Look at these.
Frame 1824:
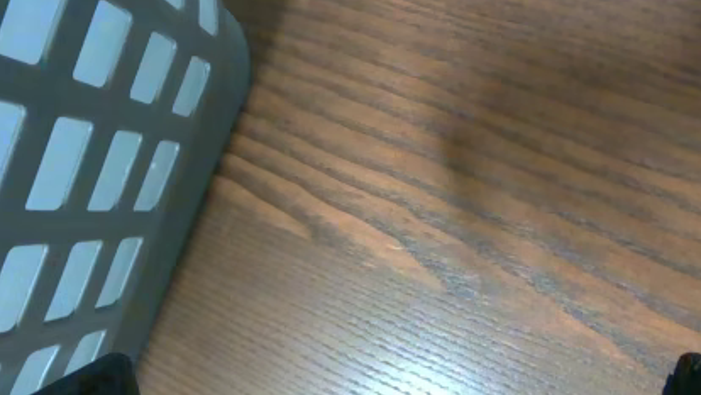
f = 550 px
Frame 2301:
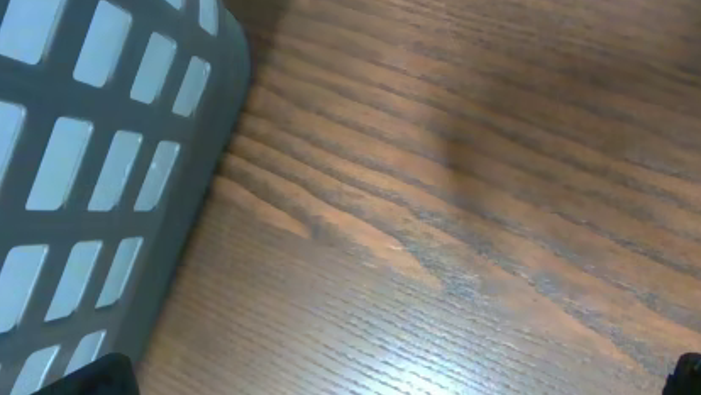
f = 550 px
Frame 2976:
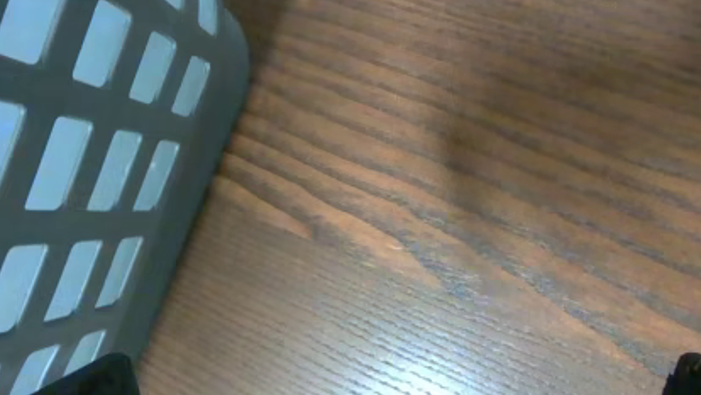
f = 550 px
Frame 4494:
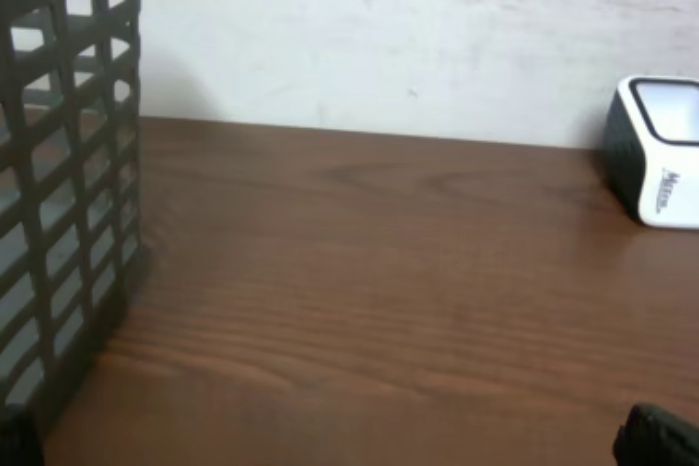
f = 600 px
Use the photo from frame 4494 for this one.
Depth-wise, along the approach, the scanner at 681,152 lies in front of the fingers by 35.2 centimeters.
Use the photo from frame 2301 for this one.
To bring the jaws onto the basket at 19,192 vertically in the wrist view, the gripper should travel 1.6 centimeters up.
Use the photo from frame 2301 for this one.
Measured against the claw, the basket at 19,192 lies left.
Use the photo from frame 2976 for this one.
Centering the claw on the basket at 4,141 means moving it 8.5 centimeters left and 3.0 centimeters up.
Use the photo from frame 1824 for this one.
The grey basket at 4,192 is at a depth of 12.4 centimeters.
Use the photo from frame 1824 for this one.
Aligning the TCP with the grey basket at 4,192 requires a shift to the left.
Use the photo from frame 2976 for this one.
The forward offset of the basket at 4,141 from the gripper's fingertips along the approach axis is 4.1 centimeters.
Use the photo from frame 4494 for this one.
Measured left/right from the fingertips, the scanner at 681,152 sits 26.6 centimeters right.
